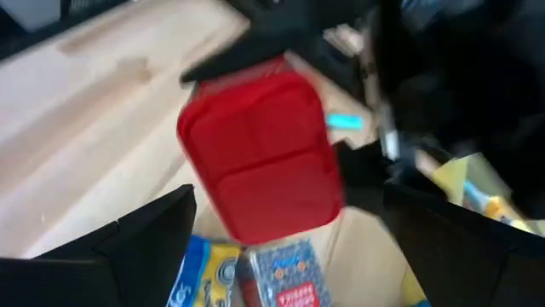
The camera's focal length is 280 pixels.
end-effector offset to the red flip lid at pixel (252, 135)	left by 16 millimetres, up by 29 millimetres, back by 8 millimetres
